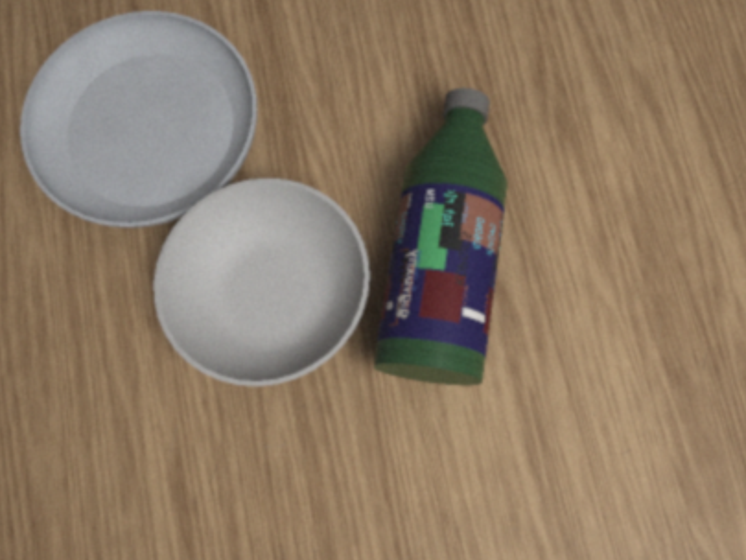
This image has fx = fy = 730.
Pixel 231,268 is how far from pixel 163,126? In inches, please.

5

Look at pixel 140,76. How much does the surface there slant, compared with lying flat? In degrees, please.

0

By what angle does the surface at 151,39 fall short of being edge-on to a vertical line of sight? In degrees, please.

57

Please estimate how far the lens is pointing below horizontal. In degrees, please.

73

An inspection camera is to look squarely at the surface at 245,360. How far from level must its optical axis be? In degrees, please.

47

